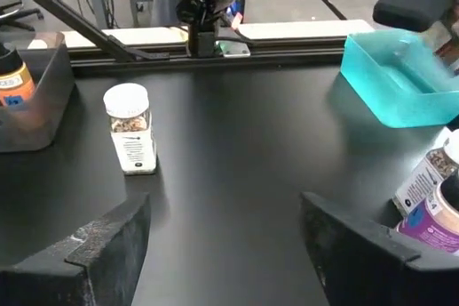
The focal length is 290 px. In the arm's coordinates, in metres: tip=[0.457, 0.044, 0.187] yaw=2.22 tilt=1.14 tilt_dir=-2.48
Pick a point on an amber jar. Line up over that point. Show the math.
Amber jar: at (5, 76)
Where the gripper would land: below the picture
Offset right in the picture: about -0.255 m
Offset up in the picture: about 0.254 m
Picture right, in the arm's axes = (cos(yaw), sin(yaw)) = (cos(2.22), sin(2.22)) = (-0.605, 0.797)
Picture up, in the arm's axes = (-sin(yaw), cos(yaw)) = (-0.797, -0.605)
Move = offset right * picture right + offset up * picture up = -0.255 * (-0.605, 0.797) + 0.254 * (-0.797, -0.605) = (-0.048, -0.357) m
New position = tip + move = (0.457, 0.044) + (-0.048, -0.357) = (0.409, -0.313) m
Distance to move = sqrt((-0.048)^2 + (-0.357)^2) = 0.360 m
Already lined up (within 0.02 m)? 0.360 >= 0.02, so no
